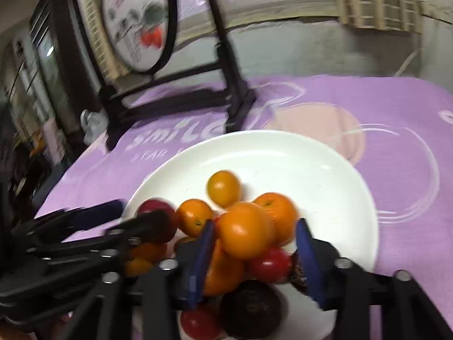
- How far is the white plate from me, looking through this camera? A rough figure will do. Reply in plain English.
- It's roughly 8 inches from the lens.
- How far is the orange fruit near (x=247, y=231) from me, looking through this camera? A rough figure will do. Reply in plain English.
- It's roughly 5 inches from the lens.
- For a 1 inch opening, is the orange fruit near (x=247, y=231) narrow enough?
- no
